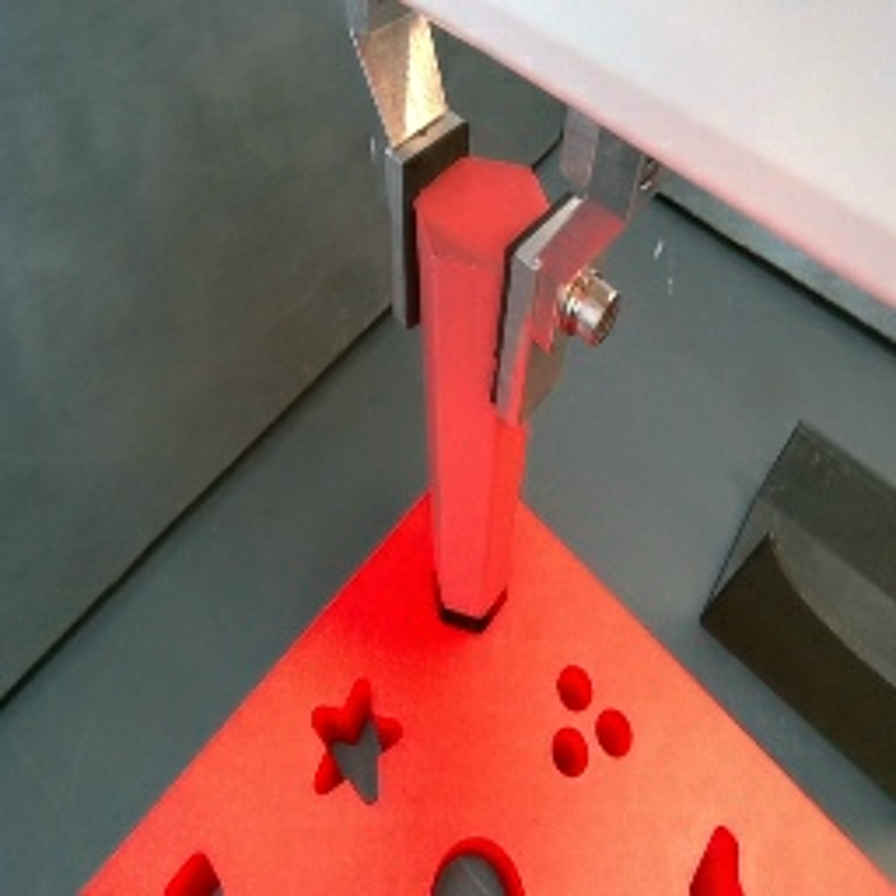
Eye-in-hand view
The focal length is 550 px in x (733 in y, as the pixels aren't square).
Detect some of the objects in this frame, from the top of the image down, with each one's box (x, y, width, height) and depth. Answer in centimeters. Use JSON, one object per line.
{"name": "black block", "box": [704, 424, 192, 374], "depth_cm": 24.2}
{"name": "red board with holes", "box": [84, 500, 808, 396], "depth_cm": 23.3}

